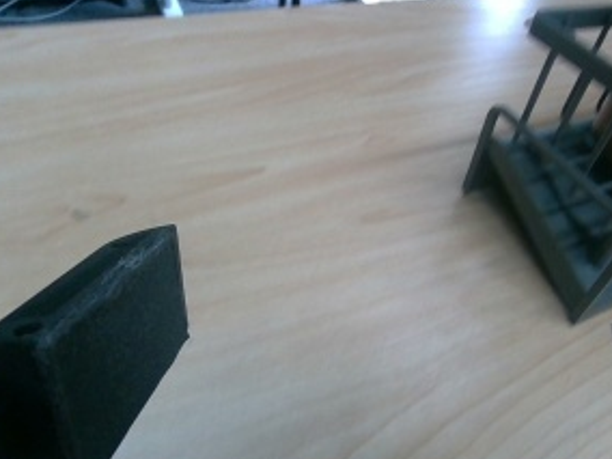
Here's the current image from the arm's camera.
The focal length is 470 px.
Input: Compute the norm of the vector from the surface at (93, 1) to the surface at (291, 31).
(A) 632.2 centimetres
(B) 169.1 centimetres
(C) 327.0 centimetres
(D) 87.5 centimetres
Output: B
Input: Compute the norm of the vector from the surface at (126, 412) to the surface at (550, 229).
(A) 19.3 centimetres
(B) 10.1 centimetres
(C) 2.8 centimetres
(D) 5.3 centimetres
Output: A
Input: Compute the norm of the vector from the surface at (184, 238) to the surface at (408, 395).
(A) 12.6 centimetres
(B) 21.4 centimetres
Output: A
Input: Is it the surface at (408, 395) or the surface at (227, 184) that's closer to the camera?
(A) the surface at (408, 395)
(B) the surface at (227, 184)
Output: A
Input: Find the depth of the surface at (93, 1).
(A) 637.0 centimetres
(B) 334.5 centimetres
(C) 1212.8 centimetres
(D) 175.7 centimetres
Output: D
